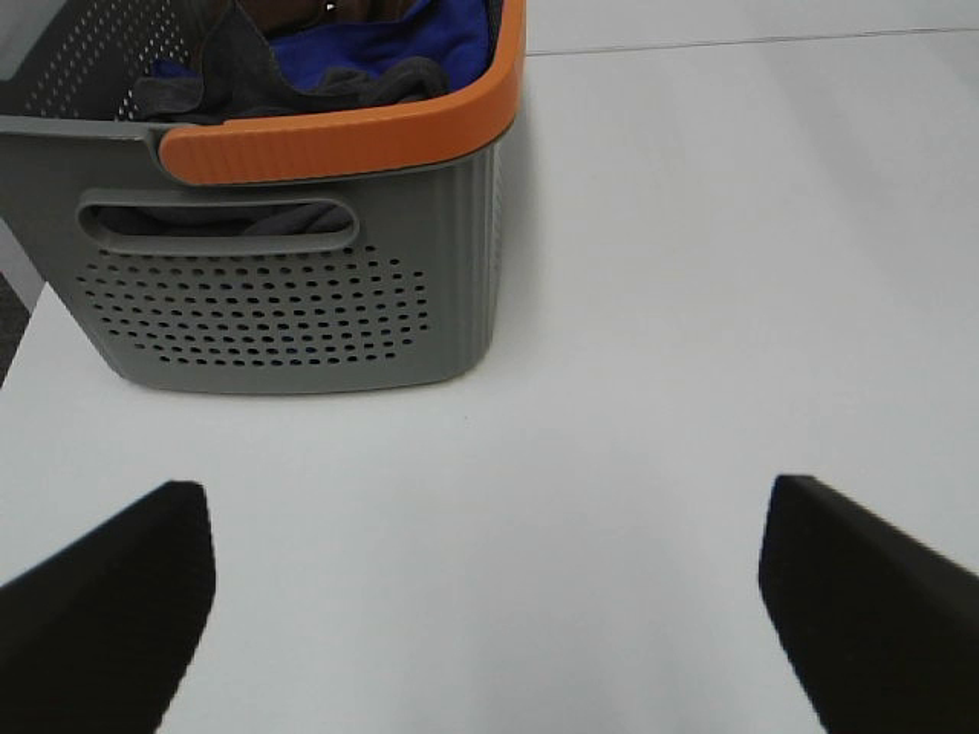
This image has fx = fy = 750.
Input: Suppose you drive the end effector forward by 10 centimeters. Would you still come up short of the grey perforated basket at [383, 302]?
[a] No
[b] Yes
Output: [b] Yes
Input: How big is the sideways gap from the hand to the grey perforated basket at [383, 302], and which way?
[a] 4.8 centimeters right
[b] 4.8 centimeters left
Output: [b] 4.8 centimeters left
